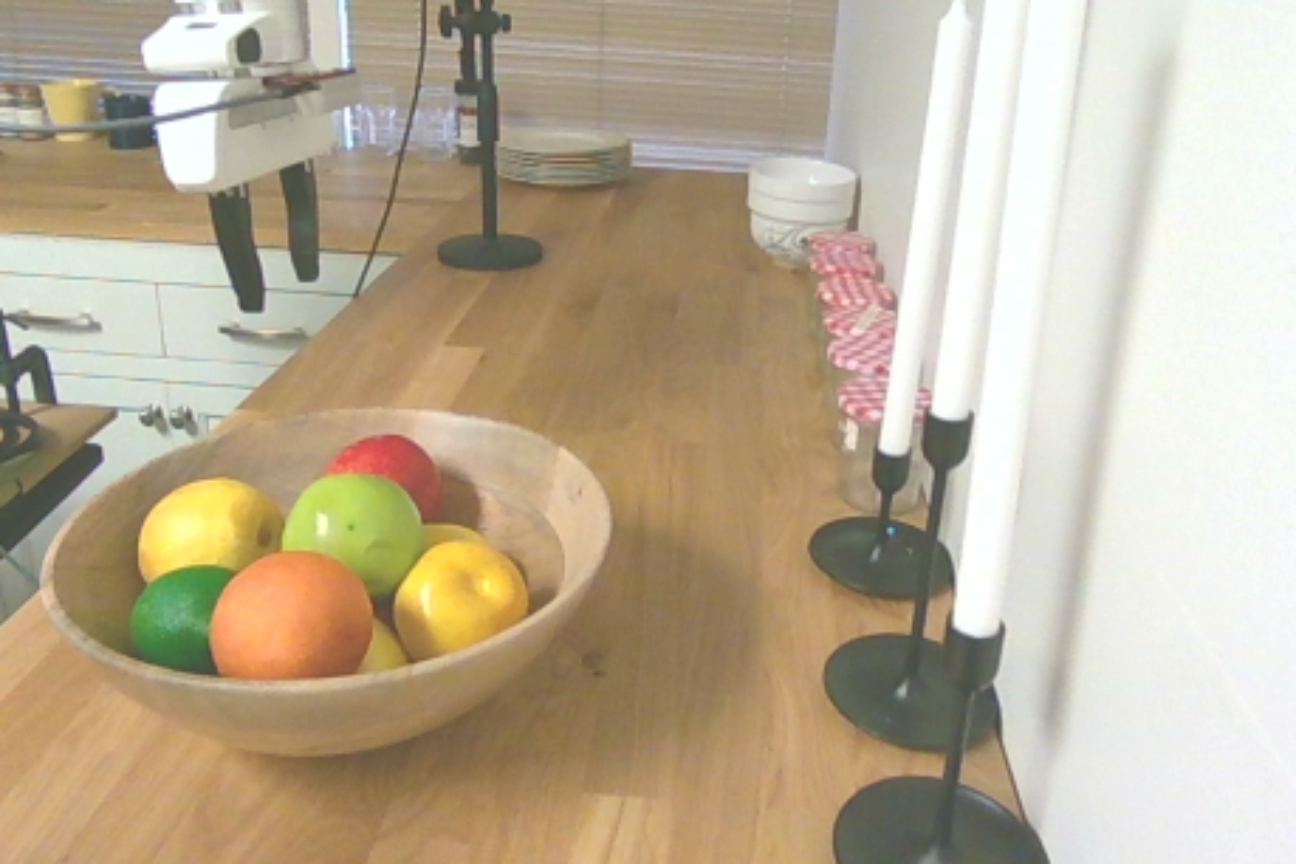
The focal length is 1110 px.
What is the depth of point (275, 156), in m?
0.827
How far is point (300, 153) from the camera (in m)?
0.868
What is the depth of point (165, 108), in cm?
74.1
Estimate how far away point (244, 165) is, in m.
0.783
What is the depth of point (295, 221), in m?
0.896
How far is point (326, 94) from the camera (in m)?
0.911
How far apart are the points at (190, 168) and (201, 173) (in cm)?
0.9
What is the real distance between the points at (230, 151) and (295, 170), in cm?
12.0
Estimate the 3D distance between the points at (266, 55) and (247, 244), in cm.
13.6
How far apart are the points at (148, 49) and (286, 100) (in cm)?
12.2
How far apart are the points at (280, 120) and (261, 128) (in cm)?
3.2
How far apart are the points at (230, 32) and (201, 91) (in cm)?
4.8
